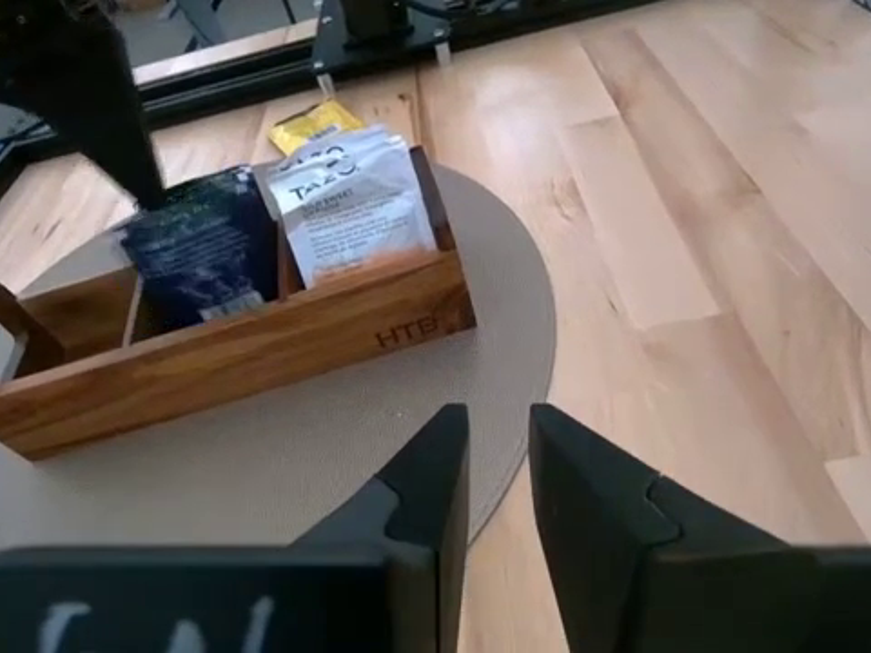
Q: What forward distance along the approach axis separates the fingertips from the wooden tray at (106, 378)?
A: 14.7 centimetres
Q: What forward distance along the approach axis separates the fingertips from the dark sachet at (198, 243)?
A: 19.0 centimetres
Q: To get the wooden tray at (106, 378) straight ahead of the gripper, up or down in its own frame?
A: down
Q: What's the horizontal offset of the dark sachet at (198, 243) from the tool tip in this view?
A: 13.4 centimetres to the left
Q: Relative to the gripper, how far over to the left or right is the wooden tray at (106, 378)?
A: 16.7 centimetres to the left
